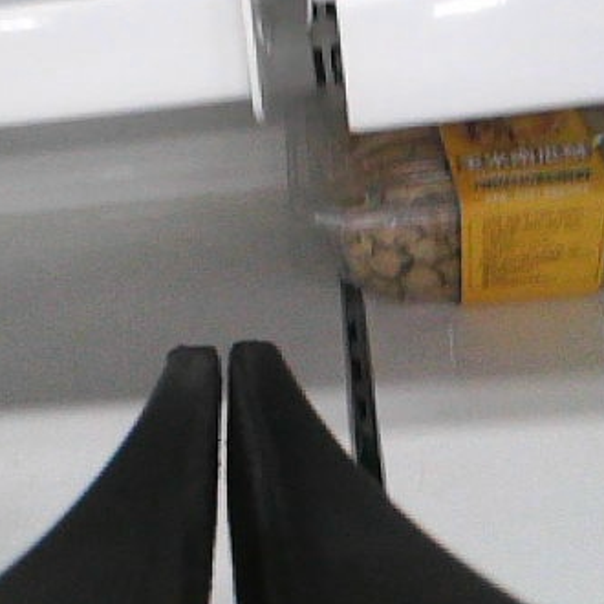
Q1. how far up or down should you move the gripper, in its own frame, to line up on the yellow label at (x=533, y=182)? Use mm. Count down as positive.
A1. 92

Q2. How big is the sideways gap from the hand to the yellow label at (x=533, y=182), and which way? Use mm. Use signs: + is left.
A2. -161

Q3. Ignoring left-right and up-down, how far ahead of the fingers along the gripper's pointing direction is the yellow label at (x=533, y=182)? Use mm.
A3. 321

